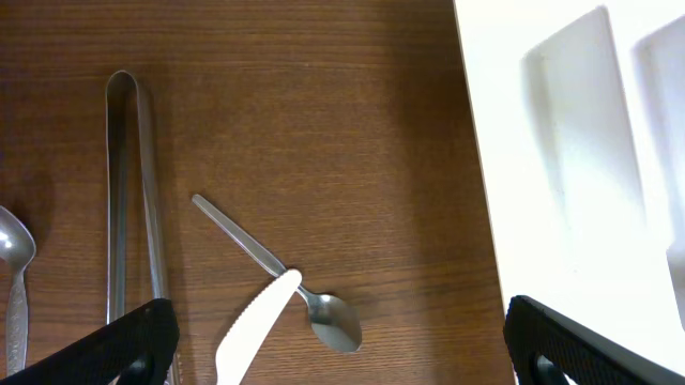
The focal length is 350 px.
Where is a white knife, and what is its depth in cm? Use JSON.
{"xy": [241, 342], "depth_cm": 21.7}
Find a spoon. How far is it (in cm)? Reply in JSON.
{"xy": [334, 319], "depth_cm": 21.4}
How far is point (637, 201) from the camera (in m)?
0.20
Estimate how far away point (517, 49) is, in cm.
24.2
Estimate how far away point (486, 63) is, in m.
0.23
